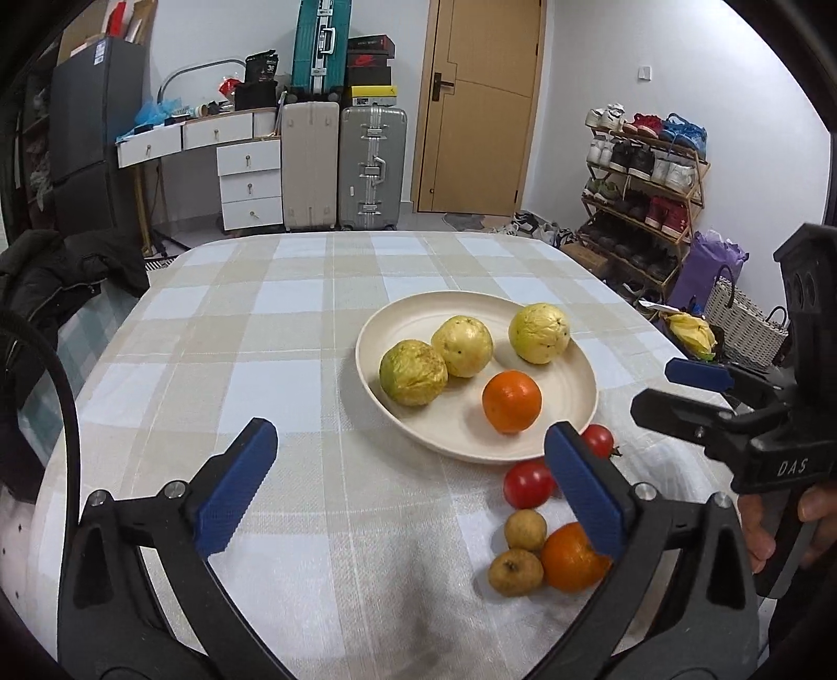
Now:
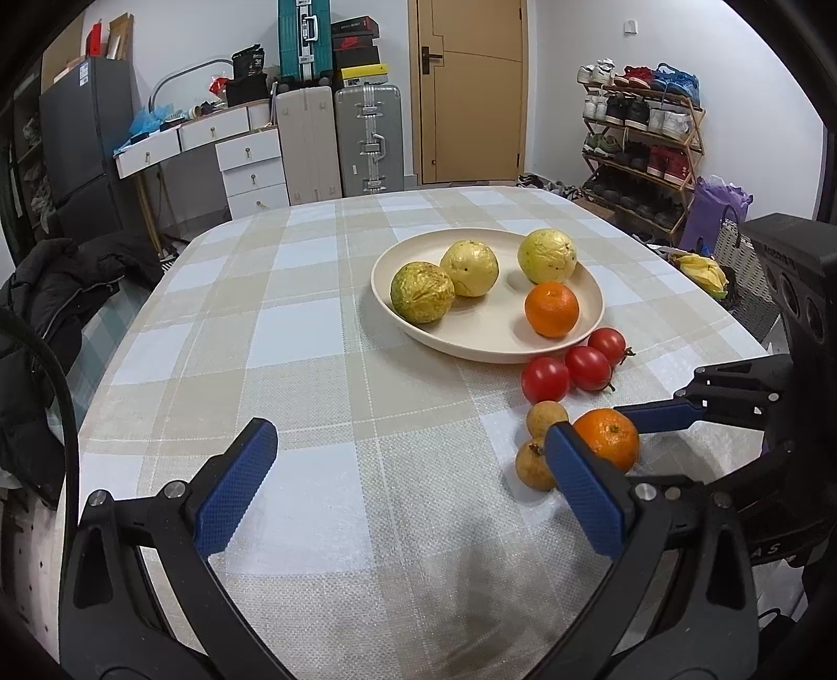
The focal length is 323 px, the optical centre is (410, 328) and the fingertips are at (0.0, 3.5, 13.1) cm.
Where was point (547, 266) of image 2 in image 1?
[538, 344]
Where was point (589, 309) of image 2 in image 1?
[580, 398]
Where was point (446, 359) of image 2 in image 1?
[428, 451]
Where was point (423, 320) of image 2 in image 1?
[411, 405]
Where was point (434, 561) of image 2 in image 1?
[402, 655]
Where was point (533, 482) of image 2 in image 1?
[504, 591]
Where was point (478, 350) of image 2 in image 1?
[463, 452]
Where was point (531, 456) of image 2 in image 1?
[504, 571]
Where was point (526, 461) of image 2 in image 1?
[499, 574]
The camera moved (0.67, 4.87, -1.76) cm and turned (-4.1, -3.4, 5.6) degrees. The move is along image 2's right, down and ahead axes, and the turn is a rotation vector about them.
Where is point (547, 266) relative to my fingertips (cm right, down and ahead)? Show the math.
In image 1: (538, 344)
Lens distortion: too large to triangulate
Estimated depth ≈ 30.2 cm
Right of the camera ≈ 14.0 cm
Down from the camera ≈ -6.3 cm
From the fingertips = (right, down, depth) - fingertips = (14.0, -6.3, 30.2) - (0.0, 3.5, 13.1) = (14.0, -9.8, 17.1) cm
Would closing now pinch that exact spot? no
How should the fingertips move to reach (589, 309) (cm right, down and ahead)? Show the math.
In image 1: (580, 398)
Lens distortion: too large to triangulate
Estimated depth ≈ 27.9 cm
Right of the camera ≈ 17.5 cm
Down from the camera ≈ -1.8 cm
From the fingertips = (right, down, depth) - fingertips = (17.5, -1.8, 27.9) - (0.0, 3.5, 13.1) = (17.5, -5.3, 14.8) cm
Would closing now pinch that exact spot? no
